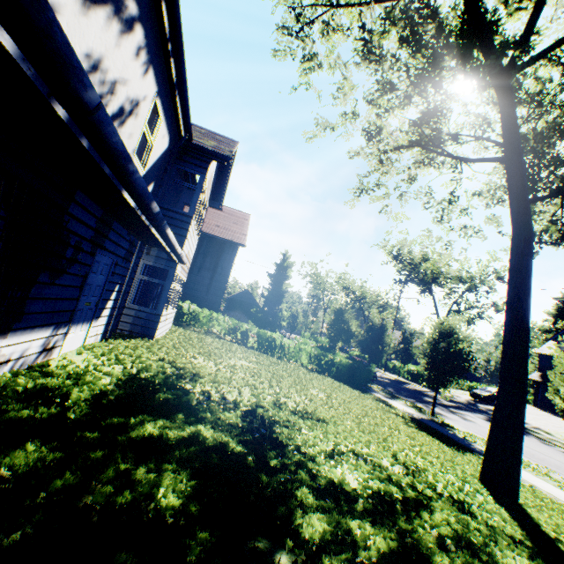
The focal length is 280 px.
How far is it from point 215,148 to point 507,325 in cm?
1081

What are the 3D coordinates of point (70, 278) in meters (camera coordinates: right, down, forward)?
(-3.84, -0.06, 5.11)

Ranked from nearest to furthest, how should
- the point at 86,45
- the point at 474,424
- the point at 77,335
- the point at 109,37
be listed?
the point at 86,45
the point at 109,37
the point at 77,335
the point at 474,424

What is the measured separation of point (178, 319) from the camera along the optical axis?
17.9 m

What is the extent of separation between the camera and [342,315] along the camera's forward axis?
103 feet

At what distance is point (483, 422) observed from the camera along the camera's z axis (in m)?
20.2

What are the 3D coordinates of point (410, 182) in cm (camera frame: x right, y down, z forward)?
(708, -547, 1556)

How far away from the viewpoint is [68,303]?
532 centimetres

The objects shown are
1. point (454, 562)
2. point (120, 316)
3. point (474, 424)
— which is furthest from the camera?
point (474, 424)

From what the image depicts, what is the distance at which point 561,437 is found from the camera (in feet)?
73.6

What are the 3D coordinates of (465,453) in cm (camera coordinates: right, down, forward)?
(718, 670, 1102)

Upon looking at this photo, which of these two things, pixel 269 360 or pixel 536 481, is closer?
pixel 536 481

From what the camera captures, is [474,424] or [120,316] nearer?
[120,316]

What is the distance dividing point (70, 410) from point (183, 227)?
7091mm

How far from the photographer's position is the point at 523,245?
823 centimetres

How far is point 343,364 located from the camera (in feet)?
67.2

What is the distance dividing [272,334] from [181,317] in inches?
238

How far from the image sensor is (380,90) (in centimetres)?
1212

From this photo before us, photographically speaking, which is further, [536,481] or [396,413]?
[396,413]

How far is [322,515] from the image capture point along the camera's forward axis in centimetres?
309

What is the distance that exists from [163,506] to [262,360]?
12.4m

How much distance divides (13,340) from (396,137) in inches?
619

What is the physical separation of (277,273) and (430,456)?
40.1 m
